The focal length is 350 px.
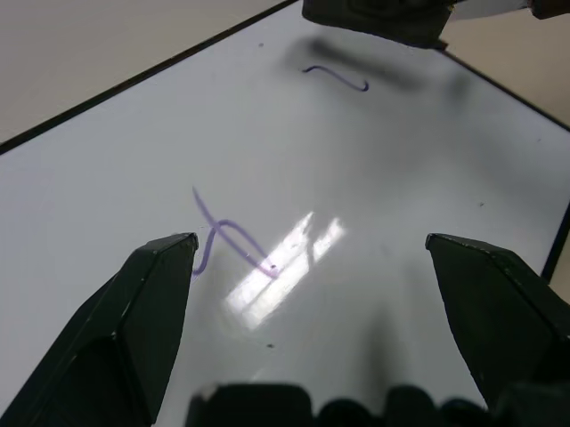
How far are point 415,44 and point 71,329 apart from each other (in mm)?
181

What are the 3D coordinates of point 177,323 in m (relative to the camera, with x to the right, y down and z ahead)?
(-0.026, 0.027, 0.087)

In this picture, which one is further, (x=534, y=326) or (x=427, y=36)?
(x=427, y=36)

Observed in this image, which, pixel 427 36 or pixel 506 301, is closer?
pixel 506 301

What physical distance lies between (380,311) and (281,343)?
39mm

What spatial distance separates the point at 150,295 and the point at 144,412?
0.075ft

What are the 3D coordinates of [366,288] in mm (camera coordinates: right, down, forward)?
(32, 29, 137)

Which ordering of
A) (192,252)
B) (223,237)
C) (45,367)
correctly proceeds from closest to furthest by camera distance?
(45,367), (192,252), (223,237)

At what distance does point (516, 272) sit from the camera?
72mm

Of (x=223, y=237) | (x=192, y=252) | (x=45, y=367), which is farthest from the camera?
(x=223, y=237)

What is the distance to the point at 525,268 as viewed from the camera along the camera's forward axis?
0.244 ft

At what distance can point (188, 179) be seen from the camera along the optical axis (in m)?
0.153

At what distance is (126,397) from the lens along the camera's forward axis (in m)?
0.067

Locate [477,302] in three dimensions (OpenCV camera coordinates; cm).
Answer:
(4.2, 1.9, 7.6)

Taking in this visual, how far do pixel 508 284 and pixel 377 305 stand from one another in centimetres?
6.7

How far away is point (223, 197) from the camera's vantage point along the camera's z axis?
0.151 meters

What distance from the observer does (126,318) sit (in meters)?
0.063

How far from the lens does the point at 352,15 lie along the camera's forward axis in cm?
17.0

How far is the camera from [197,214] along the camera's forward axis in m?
0.145

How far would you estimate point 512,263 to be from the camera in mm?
75

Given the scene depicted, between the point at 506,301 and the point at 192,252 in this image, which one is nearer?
the point at 506,301

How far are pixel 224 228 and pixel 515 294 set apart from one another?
10.3 cm
